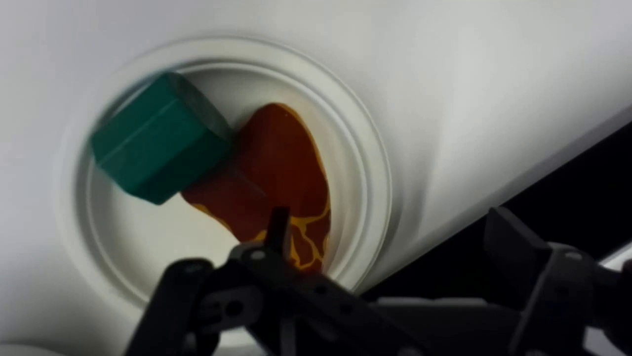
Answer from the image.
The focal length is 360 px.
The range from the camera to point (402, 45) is 171 mm.
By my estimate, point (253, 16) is 158 mm from the camera.
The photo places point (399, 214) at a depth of 194 mm.
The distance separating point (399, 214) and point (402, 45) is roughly 85 mm.
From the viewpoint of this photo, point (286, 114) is 167 mm away.
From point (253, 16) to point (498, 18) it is 116 mm.
